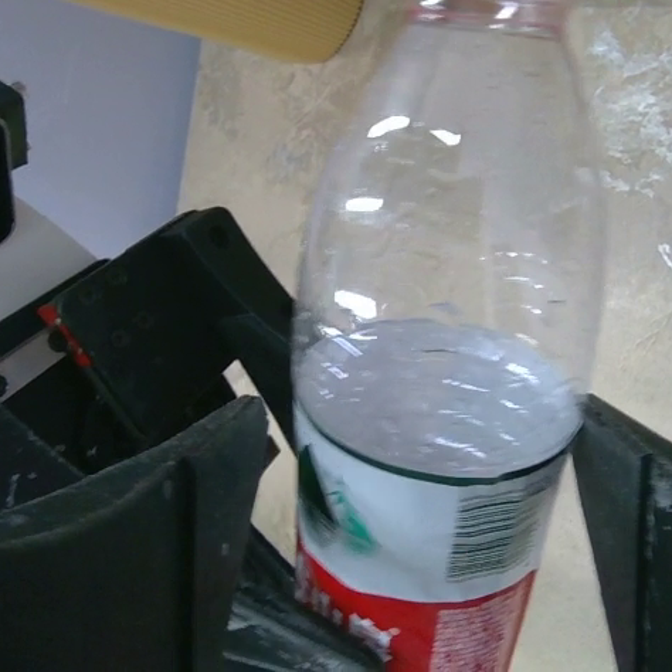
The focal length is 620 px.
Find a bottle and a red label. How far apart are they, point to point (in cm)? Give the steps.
Bottle: pixel (447, 346), depth ≈ 12.6 cm
Red label: pixel (430, 637), depth ≈ 13.6 cm
Difference in the image plane ≈ 6.5 cm
Depth difference = 13.6 - 12.6 = 1.0 cm
Total distance = sqrt(difference in the image plane^2 + depth difference^2) = sqrt(6.5^2 + 1.0^2) = 6.6 cm
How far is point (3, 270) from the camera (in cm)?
16.7
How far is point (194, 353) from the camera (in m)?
0.193
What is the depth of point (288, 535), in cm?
57.5
